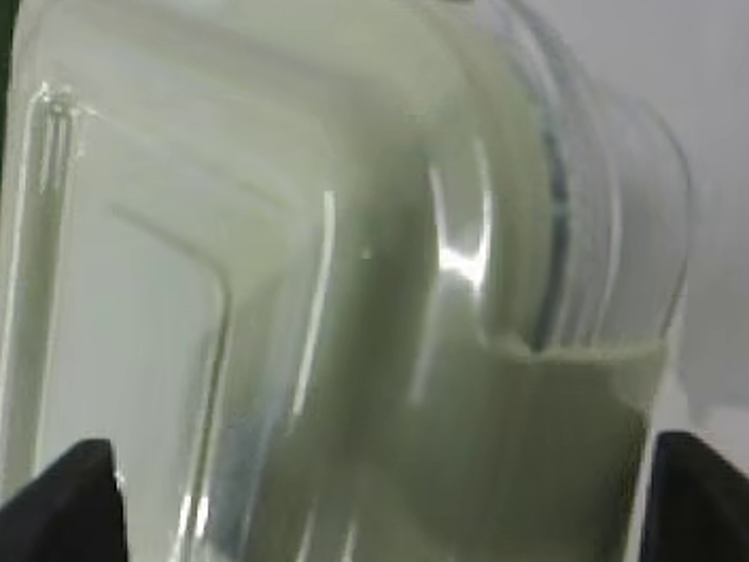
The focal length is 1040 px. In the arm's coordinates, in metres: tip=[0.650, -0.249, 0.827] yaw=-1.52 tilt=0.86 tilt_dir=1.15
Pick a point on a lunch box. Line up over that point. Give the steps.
Lunch box: pixel (295, 348)
Where the gripper would land: (376, 506)
Offset right in the image ≈ 0.004 m
Offset up in the image ≈ 0.020 m
Image right, in the arm's axes = (cos(yaw), sin(yaw)) = (cos(-1.52), sin(-1.52)) = (0.051, -0.999)
Image up, in the arm's axes = (-sin(yaw), cos(yaw)) = (0.999, 0.051)
Move = offset right × image right + offset up × image up = 0.004 × (0.051, -0.999) + 0.020 × (0.999, 0.051) = (0.020, -0.003) m
New position = tip + move = (0.650, -0.249) + (0.020, -0.003) = (0.670, -0.252) m
Distance to move = √(0.020² + (-0.003)²) = 0.02022 m
Lined up already (within 0.02 m)? 0.02022 ≥ 0.02, so no
